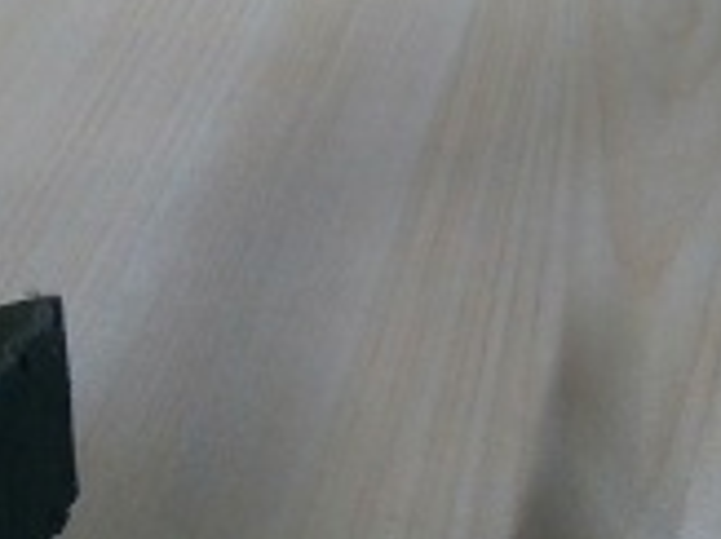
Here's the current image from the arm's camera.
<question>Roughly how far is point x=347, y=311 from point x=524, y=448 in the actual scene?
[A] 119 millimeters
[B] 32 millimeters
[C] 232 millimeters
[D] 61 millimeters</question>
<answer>[B]</answer>
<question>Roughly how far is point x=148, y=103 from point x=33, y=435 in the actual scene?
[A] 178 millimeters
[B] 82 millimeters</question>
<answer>[B]</answer>
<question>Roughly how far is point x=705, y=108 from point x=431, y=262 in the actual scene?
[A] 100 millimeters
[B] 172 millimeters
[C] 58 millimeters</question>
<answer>[C]</answer>
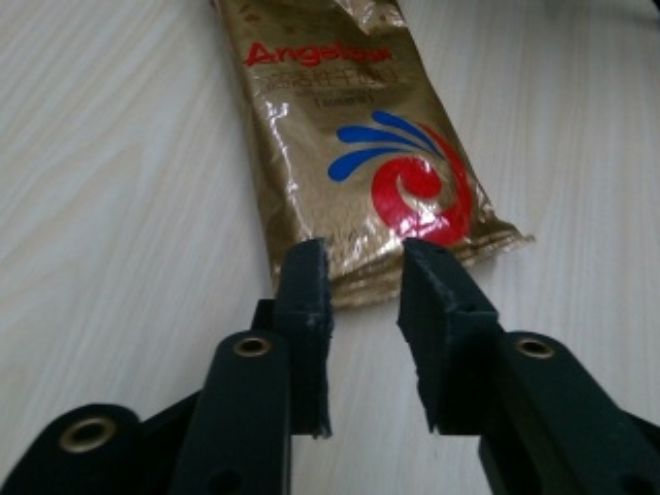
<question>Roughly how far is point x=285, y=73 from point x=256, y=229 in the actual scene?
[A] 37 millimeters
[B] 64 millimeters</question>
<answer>[B]</answer>
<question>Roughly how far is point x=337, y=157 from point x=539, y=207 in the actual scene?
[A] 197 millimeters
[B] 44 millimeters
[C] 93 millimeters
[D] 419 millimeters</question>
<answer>[C]</answer>
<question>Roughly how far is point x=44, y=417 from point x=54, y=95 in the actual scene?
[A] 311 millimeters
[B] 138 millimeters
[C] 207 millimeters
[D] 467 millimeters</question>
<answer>[B]</answer>
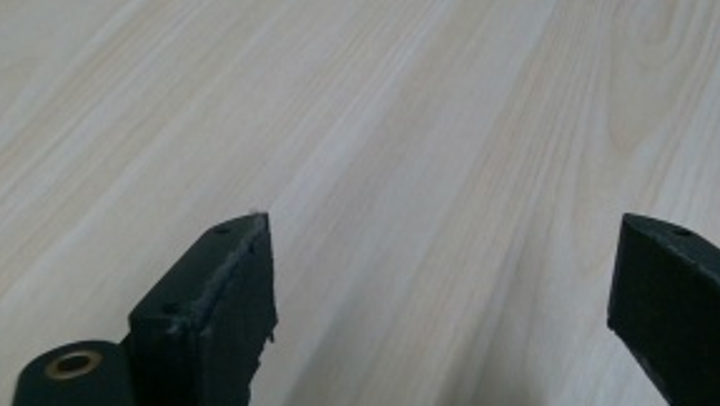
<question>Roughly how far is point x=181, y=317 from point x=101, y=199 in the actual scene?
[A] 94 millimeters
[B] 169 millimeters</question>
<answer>[A]</answer>
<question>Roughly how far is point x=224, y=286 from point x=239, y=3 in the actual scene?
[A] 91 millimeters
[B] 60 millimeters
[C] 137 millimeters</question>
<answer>[C]</answer>
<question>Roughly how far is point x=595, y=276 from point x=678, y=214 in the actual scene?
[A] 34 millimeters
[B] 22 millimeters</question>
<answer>[A]</answer>
